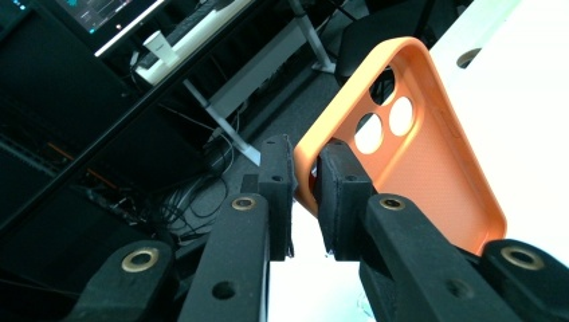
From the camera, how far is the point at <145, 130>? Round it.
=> About 1.50 m.
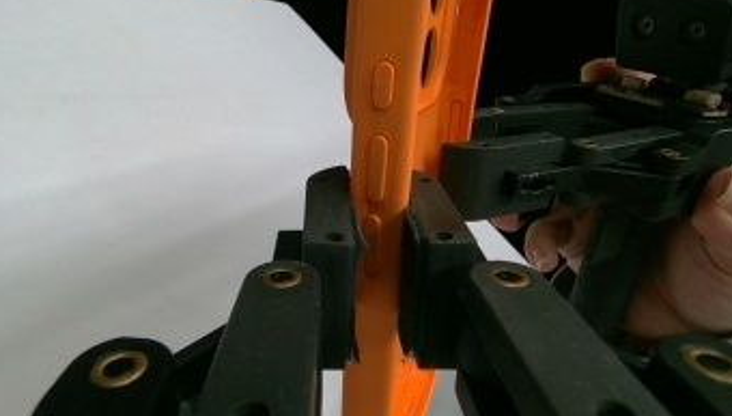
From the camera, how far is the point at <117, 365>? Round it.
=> About 0.06 m.
